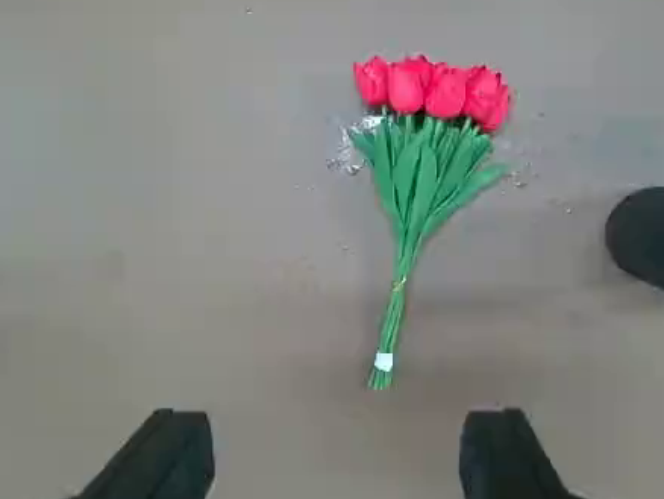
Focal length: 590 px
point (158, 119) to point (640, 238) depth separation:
0.14 meters
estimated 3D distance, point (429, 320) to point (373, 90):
0.24 meters
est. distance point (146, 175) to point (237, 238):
0.12 meters
